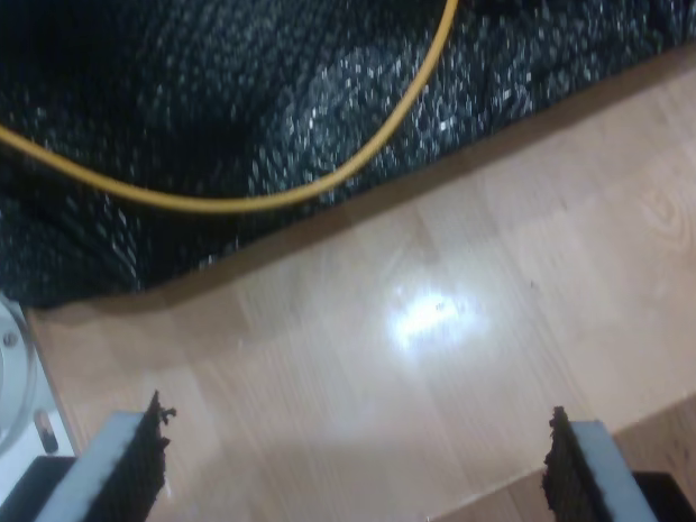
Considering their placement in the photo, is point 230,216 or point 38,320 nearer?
point 230,216

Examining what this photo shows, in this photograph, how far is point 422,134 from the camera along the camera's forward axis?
0.336m

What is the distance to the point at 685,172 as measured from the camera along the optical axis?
39.4 cm

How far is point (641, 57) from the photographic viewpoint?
1.142 ft

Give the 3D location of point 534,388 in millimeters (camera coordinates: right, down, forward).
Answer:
(104, 71, 381)

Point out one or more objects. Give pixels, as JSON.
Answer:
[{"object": "cable", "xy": [239, 201]}]

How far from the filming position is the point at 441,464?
0.380 metres

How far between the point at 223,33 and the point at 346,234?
0.127 metres

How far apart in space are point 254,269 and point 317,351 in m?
0.060

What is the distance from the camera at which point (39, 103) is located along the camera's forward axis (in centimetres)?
35.5

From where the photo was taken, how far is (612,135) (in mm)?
397

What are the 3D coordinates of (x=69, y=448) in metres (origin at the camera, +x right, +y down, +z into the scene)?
(-0.157, 0.106, 0.392)

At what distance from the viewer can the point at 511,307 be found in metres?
0.388

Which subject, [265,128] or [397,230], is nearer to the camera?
[265,128]

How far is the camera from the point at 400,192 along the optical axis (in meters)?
0.400

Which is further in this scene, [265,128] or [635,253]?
[635,253]

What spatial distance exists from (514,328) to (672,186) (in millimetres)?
123

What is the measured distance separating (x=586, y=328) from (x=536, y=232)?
0.198ft
